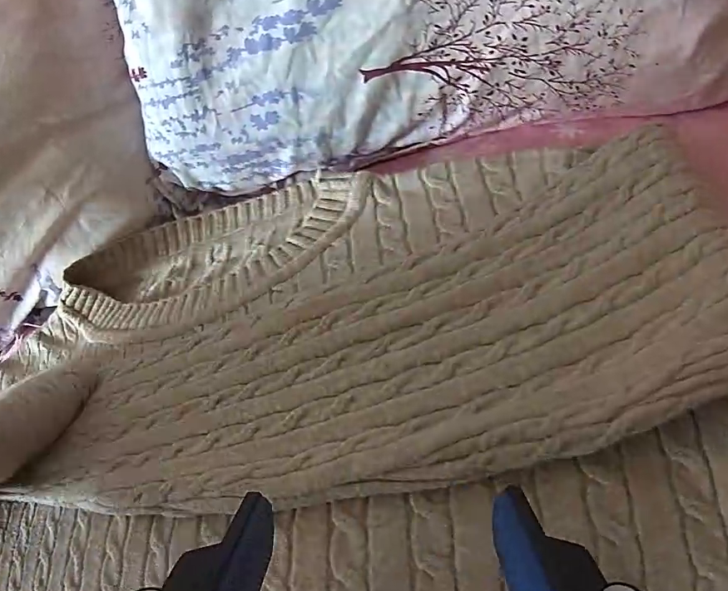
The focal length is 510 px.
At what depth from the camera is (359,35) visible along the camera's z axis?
0.727 feet

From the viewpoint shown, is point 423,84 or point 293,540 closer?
point 293,540

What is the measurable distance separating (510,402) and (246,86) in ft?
0.659

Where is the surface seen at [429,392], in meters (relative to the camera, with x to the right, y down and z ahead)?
(0.022, 0.033, 0.172)

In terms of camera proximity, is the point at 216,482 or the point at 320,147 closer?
the point at 216,482

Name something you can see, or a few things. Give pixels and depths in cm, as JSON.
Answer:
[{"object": "sweater", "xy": [428, 347], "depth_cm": 18.5}]

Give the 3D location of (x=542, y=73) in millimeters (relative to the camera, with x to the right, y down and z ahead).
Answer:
(84, -110, 222)

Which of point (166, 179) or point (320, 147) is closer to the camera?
point (320, 147)

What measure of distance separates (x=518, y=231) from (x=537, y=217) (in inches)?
0.41

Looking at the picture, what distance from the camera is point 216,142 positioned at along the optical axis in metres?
0.270

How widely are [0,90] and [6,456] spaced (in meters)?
0.215

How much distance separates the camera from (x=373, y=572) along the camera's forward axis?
0.135 meters

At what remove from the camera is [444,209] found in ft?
0.781

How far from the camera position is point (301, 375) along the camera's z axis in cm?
20.3

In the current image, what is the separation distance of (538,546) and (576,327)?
0.309 ft

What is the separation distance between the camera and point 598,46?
8.10 inches

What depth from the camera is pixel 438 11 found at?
0.211 meters

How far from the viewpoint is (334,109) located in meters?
0.250
